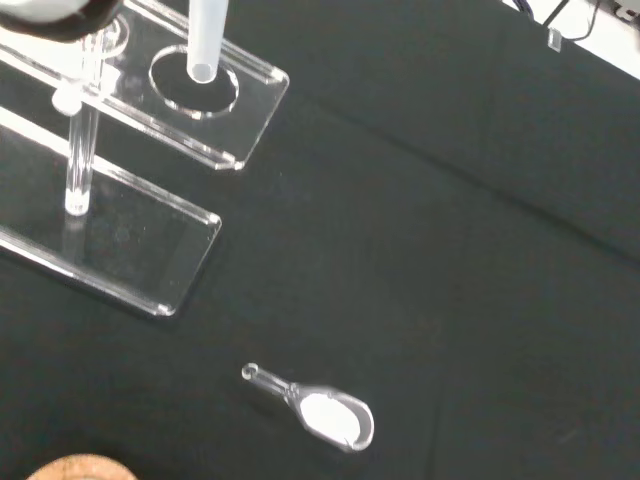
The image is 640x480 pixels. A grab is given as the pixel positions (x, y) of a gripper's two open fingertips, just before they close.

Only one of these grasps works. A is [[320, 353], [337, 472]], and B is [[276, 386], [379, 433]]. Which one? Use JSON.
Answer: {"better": "B", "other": "slips"}

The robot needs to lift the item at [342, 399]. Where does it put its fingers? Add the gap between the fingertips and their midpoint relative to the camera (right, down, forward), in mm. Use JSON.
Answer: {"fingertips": [[282, 378], [375, 441]], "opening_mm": 85, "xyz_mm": [5, 126, 457]}

